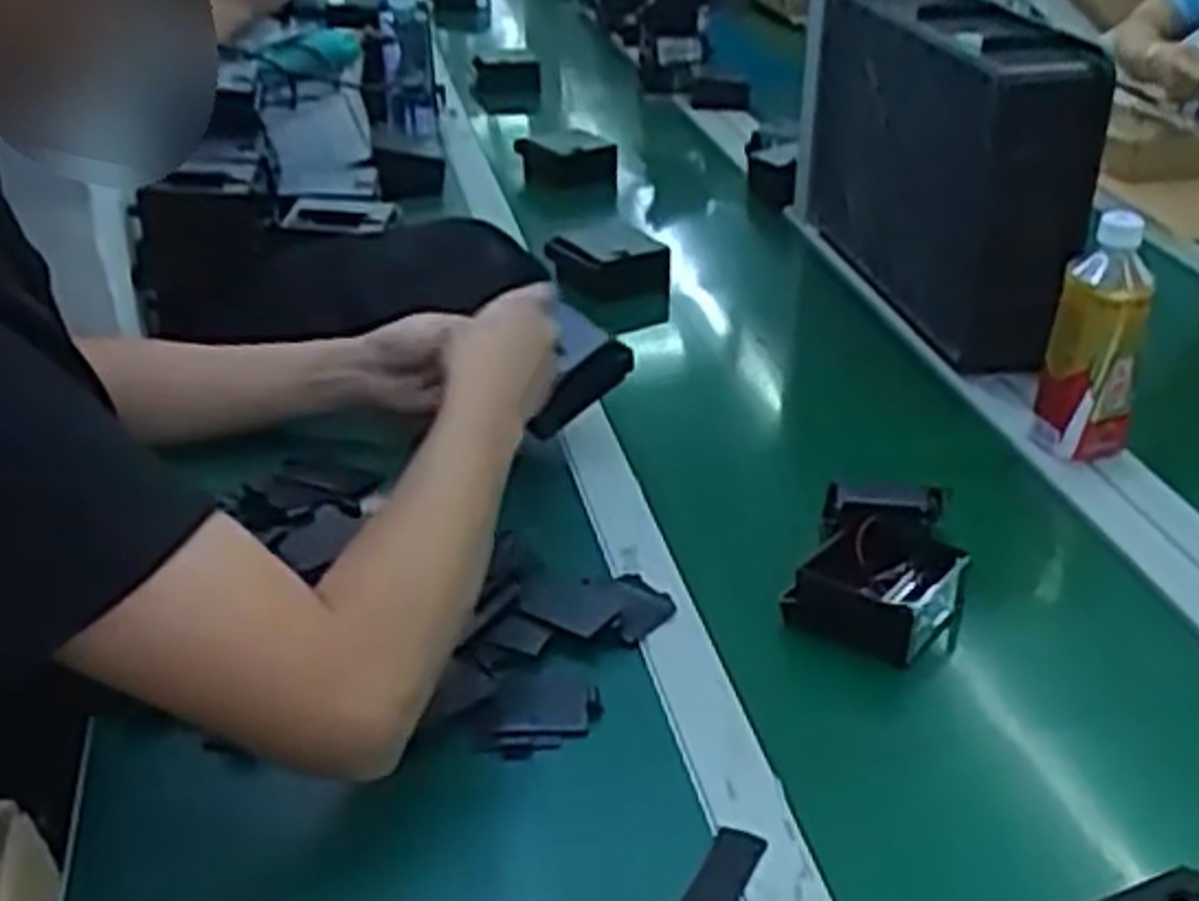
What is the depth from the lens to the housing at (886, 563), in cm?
80.9
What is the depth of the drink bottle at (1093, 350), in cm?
97.6
